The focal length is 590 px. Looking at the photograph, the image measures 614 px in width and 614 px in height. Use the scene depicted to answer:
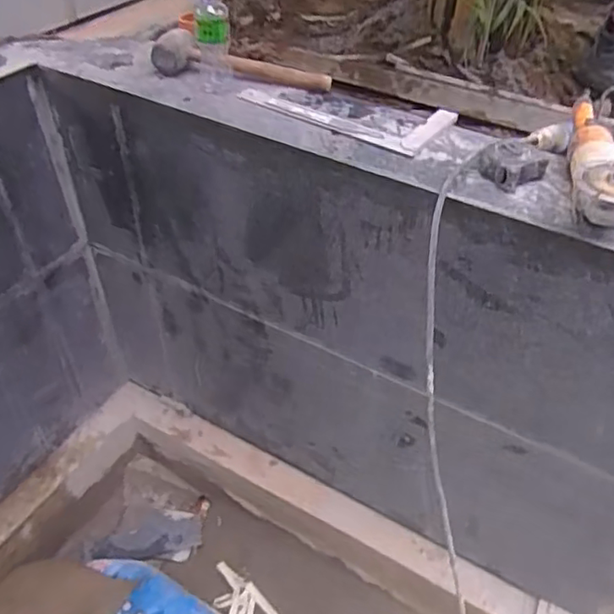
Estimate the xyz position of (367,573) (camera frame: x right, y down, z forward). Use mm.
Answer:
(159, 703, 1544)

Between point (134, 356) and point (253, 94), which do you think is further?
point (134, 356)

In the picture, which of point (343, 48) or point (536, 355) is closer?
point (536, 355)

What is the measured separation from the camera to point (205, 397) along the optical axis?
163.4cm

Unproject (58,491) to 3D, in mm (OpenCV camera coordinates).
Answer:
(-658, 491, 1583)

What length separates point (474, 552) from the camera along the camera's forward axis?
4.452 ft

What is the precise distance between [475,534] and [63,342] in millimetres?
1096

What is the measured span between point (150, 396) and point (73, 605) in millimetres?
596

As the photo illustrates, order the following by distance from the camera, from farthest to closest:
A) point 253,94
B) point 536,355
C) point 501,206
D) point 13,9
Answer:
point 13,9, point 253,94, point 536,355, point 501,206

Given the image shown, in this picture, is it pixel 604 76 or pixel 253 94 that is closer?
pixel 253 94

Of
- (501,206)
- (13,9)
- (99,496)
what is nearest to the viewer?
(501,206)

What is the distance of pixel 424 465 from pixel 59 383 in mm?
945

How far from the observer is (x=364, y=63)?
137.1 centimetres

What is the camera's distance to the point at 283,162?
0.993 meters

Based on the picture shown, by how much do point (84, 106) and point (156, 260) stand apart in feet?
1.148

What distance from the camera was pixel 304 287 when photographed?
3.770 ft

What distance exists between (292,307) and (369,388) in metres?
0.231

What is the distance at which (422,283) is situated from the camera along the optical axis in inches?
38.62

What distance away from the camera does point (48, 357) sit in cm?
150.6

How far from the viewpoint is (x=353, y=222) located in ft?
3.243

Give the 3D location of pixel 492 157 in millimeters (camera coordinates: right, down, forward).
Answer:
(276, -222, 881)

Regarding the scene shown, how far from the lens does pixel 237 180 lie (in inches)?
42.44

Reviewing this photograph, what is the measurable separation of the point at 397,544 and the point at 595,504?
0.559 m
